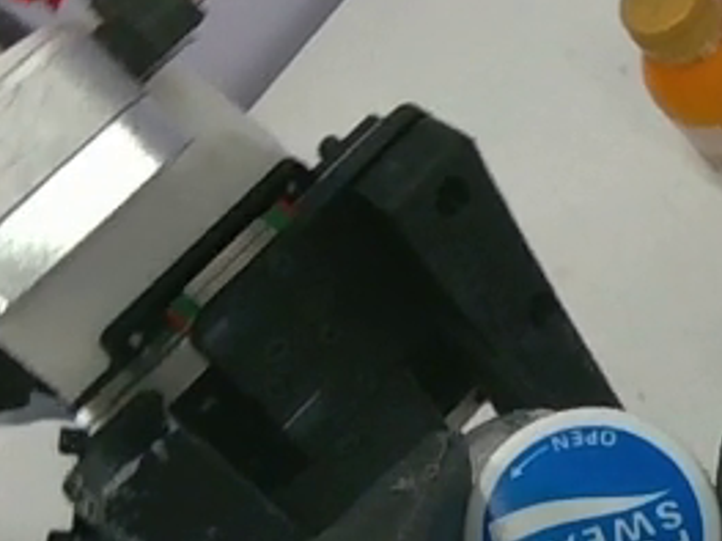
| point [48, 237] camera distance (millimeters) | 181 |
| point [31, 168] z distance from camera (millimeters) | 181 |
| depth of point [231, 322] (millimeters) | 222 |
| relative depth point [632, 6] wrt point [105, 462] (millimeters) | 290 |
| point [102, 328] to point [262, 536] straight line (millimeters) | 46 |
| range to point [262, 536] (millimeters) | 223 |
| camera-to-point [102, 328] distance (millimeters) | 222 |
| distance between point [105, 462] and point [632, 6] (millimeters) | 362 |
